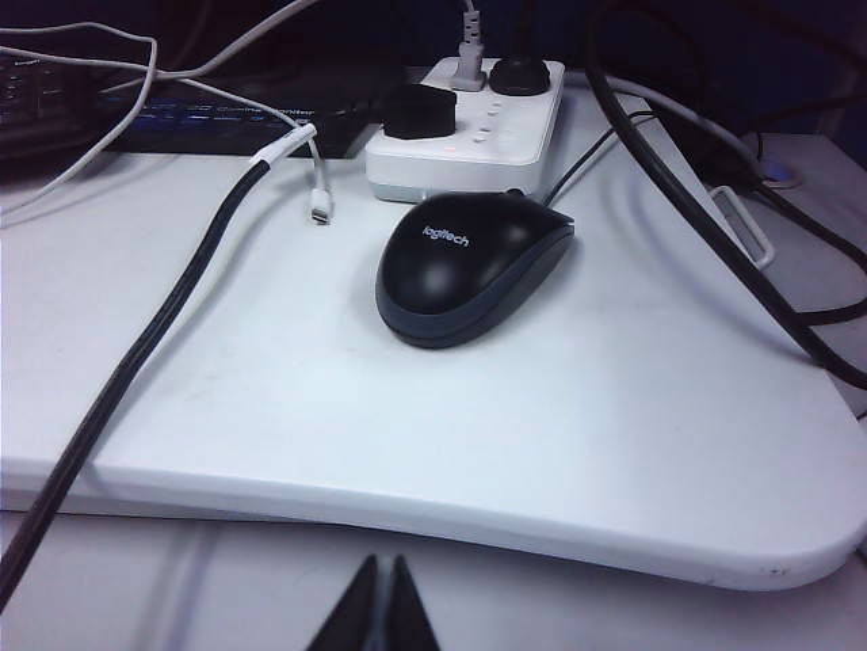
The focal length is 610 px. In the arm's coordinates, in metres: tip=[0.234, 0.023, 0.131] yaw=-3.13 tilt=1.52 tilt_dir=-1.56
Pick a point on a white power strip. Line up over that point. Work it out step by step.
White power strip: pixel (468, 129)
Spot straight below the gripper: below the image
Offset right in the image ~ 0.016 m
Offset up in the image ~ 0.273 m
Image right, in the arm's axes = (cos(yaw), sin(yaw)) = (cos(-3.13), sin(-3.13)) = (-1.000, -0.012)
Image up, in the arm's axes = (-sin(yaw), cos(yaw)) = (0.012, -1.000)
Move = offset right * image right + offset up * image up = 0.016 * (-1.000, -0.012) + 0.273 * (0.012, -1.000) = (-0.013, -0.273) m
Target = tip + move = (0.234, 0.023) + (-0.013, -0.273) = (0.221, -0.250) m
Distance to move = sqrt((-0.013)**2 + (-0.273)**2) = 0.273 m
Lined up before the move (within 0.02 m)? 0.273 >= 0.02, so no
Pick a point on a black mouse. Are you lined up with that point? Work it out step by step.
Black mouse: pixel (468, 269)
Spot straight below the gripper: below the image
Offset right in the image ~ 0.015 m
Offset up in the image ~ 0.139 m
Image right, in the arm's axes = (cos(yaw), sin(yaw)) = (cos(-3.13), sin(-3.13)) = (-1.000, -0.012)
Image up, in the arm's axes = (-sin(yaw), cos(yaw)) = (0.012, -1.000)
Move = offset right * image right + offset up * image up = 0.015 * (-1.000, -0.012) + 0.139 * (0.012, -1.000) = (-0.013, -0.139) m
Target = tip + move = (0.234, 0.023) + (-0.013, -0.139) = (0.221, -0.116) m
Distance to move = sqrt((-0.013)**2 + (-0.139)**2) = 0.140 m
Lined up (within 0.02 m)? 0.140 >= 0.02, so no
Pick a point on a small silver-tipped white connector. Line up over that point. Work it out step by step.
Small silver-tipped white connector: pixel (321, 212)
Spot straight below the gripper: below the image
Offset right in the image ~ -0.057 m
Offset up in the image ~ 0.228 m
Image right, in the arm's axes = (cos(yaw), sin(yaw)) = (cos(-3.13), sin(-3.13)) = (-1.000, -0.012)
Image up, in the arm's axes = (-sin(yaw), cos(yaw)) = (0.012, -1.000)
Move = offset right * image right + offset up * image up = -0.057 * (-1.000, -0.012) + 0.228 * (0.012, -1.000) = (0.060, -0.227) m
Target = tip + move = (0.234, 0.023) + (0.060, -0.227) = (0.294, -0.204) m
Distance to move = sqrt(0.060**2 + (-0.227)**2) = 0.235 m
Lined up before the move (within 0.02 m)? 0.235 >= 0.02, so no
